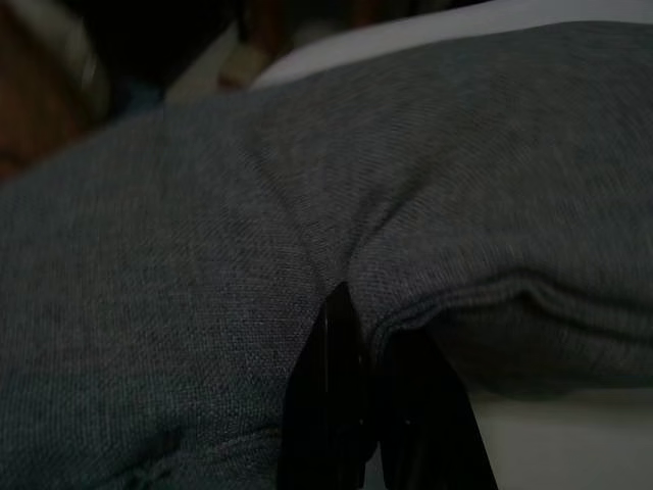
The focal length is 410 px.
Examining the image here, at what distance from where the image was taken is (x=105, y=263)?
10.0 centimetres

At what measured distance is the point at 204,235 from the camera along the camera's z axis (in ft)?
0.341

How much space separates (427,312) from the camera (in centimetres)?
7.6

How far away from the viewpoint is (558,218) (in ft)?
0.272

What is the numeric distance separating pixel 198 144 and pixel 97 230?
0.037 meters

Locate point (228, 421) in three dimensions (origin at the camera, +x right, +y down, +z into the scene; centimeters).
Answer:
(-2.0, 3.6, 8.3)

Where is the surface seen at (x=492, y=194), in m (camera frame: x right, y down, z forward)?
(0.037, -0.010, 0.092)

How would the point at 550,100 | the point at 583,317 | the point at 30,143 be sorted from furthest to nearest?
1. the point at 30,143
2. the point at 550,100
3. the point at 583,317

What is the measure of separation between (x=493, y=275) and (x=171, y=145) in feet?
0.321

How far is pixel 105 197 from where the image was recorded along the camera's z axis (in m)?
0.113

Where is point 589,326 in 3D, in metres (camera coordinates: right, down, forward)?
(0.051, 0.017, 0.080)

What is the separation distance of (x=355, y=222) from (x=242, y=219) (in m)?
0.029

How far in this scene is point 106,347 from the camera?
0.088 m

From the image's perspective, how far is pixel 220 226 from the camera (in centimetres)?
10.5

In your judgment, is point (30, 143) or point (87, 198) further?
point (30, 143)

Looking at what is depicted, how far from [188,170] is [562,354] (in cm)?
10.3

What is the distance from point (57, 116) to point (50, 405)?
1.416 ft

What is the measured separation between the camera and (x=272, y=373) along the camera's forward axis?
88mm

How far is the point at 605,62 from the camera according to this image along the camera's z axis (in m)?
0.112

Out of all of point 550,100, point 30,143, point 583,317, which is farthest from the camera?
point 30,143

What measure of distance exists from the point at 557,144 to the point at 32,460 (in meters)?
0.132

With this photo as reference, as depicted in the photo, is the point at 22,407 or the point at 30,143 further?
the point at 30,143
